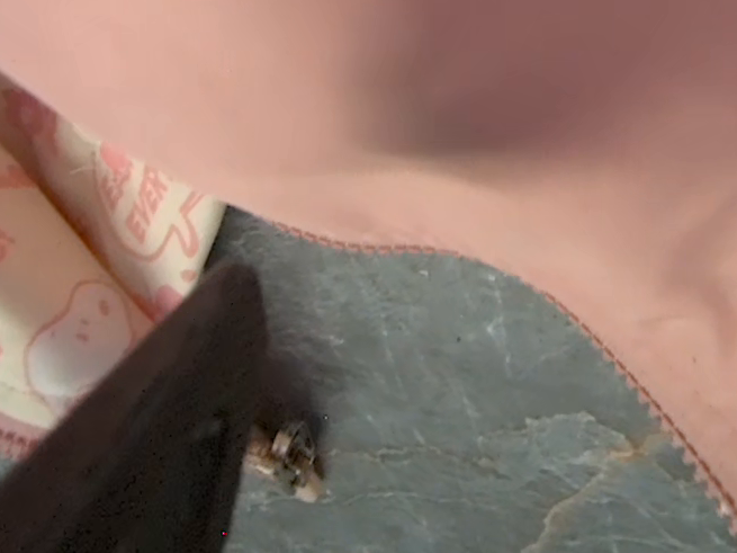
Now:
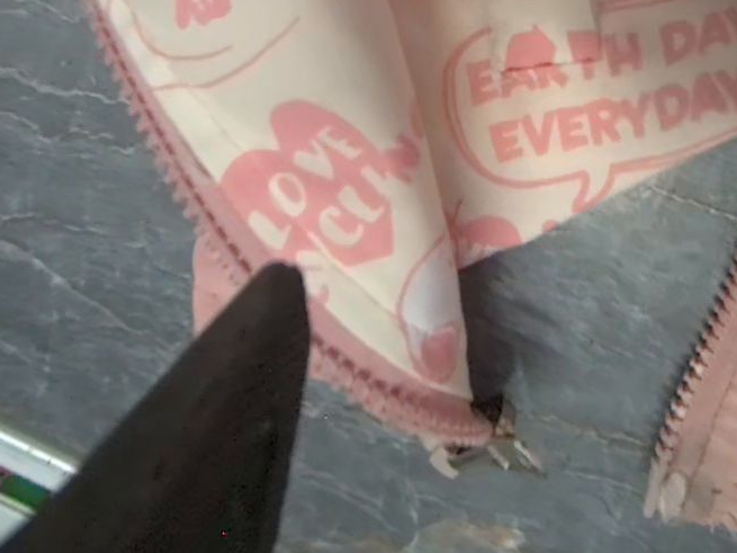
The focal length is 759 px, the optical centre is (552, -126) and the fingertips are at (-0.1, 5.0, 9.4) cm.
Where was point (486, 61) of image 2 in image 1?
[105, 173]
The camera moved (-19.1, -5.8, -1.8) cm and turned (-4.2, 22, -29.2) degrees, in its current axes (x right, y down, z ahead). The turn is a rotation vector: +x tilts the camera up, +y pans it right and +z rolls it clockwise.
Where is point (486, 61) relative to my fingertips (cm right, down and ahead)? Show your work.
Match in image 1: (105, 173)
Lens distortion: small
With the camera's turn undone = (105, 173) rotated by (4.2, -22, 29.2) degrees = (-547, -226)
Parallax in x = -547 - 486 = -1033 px
Pixels from centre = -547 - 552 = -1099 px
Depth = (focal length × move right - pixels from centre × move ahead) / parallax = (759 × (-19.1) - (-1099) × (-1.8)) / (-1033) = (-14496.9 - 1978.2) / (-1033) = -16475.1 / (-1033) = 15.9 cm
Right of the camera ≈ -1.4 cm
Down from the camera ≈ 3.7 cm
Offset = (right, down, depth) - fingertips = (-1.4, 3.7, 15.9) - (-0.1, 5.0, 9.4) = (-1.3, -1.3, 6.5) cm
Would the fingertips close on that exact spot? no
